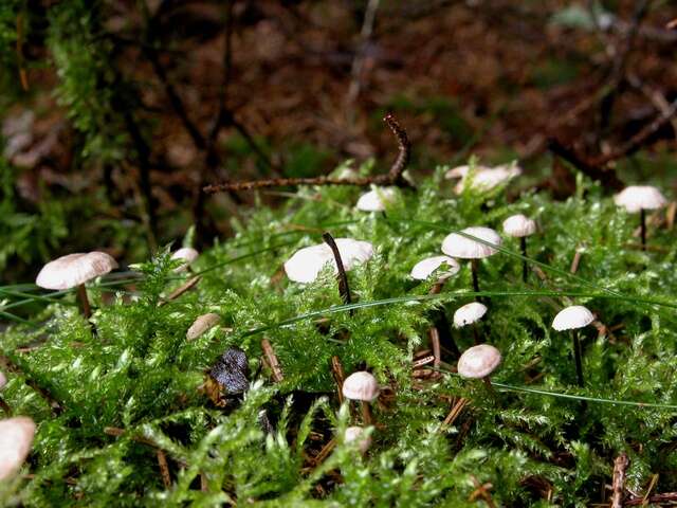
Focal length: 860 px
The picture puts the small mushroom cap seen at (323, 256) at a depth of 13cm.
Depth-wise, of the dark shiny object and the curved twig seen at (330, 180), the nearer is the dark shiny object.
